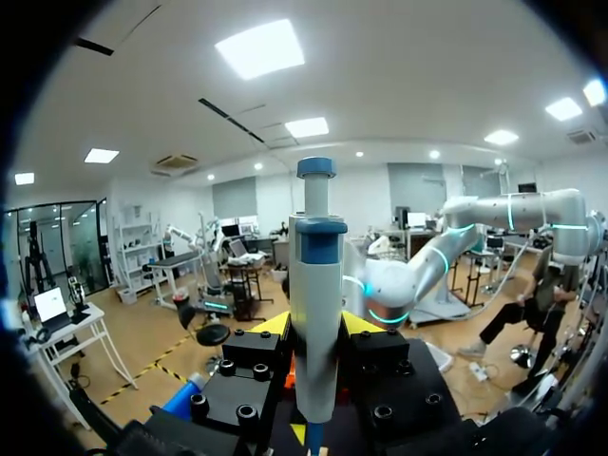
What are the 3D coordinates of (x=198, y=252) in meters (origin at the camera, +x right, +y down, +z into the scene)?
(-1.624, 0.204, 2.506)

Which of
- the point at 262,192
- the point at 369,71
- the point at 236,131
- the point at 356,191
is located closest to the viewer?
the point at 369,71

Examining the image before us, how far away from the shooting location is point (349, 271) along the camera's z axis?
13.99 inches

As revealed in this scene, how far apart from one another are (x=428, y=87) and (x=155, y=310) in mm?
4916

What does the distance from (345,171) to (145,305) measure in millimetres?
5481

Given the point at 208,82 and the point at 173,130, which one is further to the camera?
the point at 173,130

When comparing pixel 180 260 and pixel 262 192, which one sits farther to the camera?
pixel 262 192

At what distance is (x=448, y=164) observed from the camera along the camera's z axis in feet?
15.156

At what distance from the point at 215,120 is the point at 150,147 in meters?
1.292

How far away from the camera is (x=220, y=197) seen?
577.7 cm

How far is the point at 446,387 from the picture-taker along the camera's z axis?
365 mm

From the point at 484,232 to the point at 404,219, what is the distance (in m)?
2.167

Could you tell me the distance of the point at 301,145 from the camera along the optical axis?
3.568 m

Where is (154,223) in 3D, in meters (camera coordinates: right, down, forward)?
(-3.799, -0.336, 3.708)

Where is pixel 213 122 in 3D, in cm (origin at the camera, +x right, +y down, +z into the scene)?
(-133.0, -153.5, 211.2)

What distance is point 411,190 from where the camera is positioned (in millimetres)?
4916

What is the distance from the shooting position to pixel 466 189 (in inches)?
178.14

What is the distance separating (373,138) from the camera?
10.875 feet

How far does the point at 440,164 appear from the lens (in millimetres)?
4665

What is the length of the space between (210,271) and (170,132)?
209.4 centimetres

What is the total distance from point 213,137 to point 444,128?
378.4 cm

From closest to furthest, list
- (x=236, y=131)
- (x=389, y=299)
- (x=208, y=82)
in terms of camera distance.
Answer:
(x=389, y=299) → (x=208, y=82) → (x=236, y=131)
